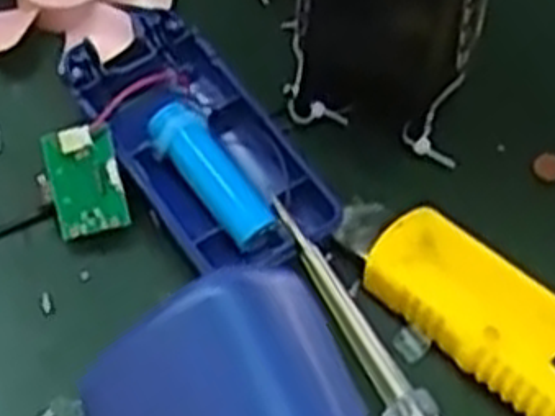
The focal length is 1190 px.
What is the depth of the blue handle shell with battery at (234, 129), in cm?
35.4
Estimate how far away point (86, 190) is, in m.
0.34
